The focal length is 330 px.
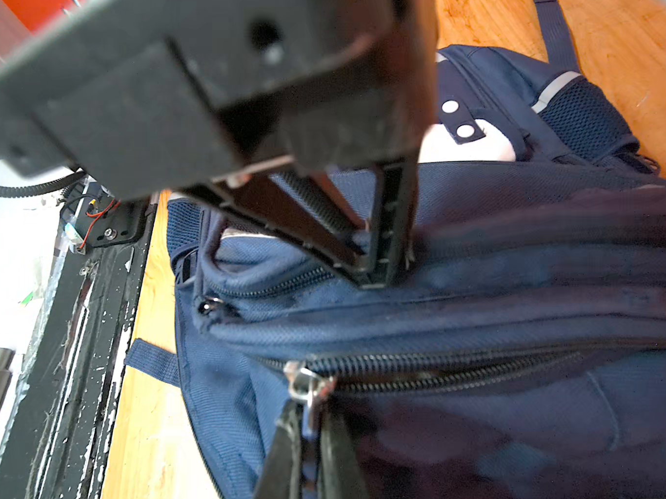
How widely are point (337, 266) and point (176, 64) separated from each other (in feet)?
0.28

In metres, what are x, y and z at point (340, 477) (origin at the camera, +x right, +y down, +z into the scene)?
(0.001, 0.042, 0.069)

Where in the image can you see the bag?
[512, 299]

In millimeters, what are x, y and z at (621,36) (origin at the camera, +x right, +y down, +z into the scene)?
(331, -231, 387)

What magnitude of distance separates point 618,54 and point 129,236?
60.4 centimetres

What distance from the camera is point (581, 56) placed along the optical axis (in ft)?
1.27

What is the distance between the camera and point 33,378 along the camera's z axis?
13.45 inches

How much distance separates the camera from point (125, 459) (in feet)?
0.97

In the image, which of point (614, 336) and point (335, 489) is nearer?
point (335, 489)

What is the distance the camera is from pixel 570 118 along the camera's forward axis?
0.27m

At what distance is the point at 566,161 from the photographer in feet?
0.87

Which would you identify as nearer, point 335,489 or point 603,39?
point 335,489

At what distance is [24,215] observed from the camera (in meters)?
0.45

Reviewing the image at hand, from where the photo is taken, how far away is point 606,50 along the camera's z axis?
38.3 centimetres

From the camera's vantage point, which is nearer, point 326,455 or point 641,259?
point 326,455

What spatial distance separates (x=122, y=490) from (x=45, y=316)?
0.22m

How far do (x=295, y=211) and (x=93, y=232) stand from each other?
423 mm

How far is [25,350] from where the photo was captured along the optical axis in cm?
35.8
